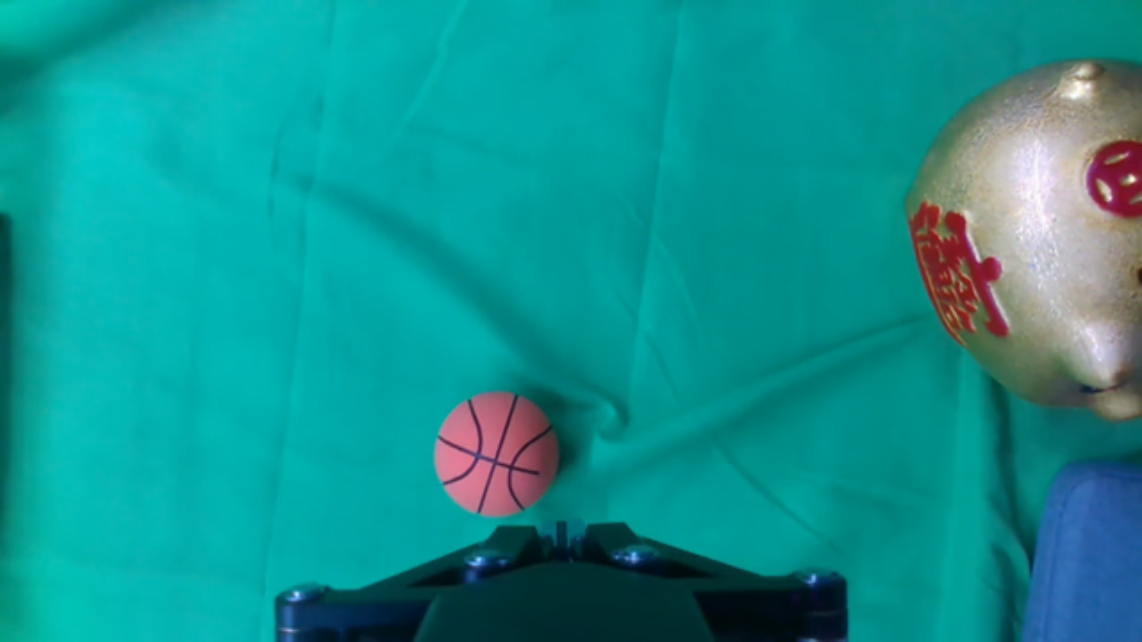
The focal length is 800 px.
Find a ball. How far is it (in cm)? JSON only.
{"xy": [496, 444], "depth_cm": 36.5}
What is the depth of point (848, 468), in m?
0.42
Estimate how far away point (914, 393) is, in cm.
41.6
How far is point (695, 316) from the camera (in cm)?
41.7
